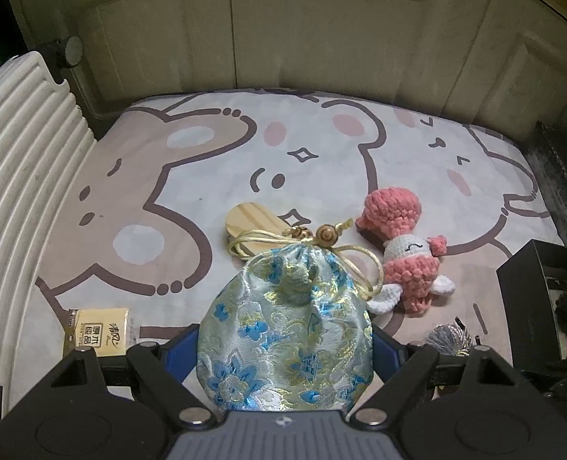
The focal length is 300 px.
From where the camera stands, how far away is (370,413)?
0.187 ft

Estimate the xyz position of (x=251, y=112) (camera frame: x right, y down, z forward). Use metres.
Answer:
(-0.044, -0.169, 0.402)

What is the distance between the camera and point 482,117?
16.81 inches

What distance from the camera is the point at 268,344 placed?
0.123 meters

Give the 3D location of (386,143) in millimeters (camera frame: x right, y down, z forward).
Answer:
(141, -122, 383)

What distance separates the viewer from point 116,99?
0.439 meters

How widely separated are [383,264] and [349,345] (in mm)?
179

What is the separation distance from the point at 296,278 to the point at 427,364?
0.224ft

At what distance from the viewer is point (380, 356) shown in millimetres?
112

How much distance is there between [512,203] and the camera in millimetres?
351

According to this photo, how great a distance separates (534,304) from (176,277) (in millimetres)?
357

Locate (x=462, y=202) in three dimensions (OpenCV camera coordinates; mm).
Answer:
(232, -42, 338)

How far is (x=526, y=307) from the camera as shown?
0.224m

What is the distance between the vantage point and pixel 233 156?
35.6 centimetres

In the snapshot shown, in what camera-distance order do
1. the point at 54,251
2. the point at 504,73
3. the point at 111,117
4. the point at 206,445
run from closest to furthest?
the point at 206,445, the point at 54,251, the point at 504,73, the point at 111,117

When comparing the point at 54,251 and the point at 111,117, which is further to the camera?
the point at 111,117

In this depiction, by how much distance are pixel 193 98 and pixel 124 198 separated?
19.7cm

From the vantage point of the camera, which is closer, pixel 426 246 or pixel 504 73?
pixel 426 246

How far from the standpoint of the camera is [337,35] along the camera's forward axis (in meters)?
0.353

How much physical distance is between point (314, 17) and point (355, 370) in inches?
16.35

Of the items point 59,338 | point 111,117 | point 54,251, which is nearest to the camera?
point 59,338

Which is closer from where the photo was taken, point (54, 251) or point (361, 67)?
point (54, 251)

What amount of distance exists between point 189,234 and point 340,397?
0.752 ft
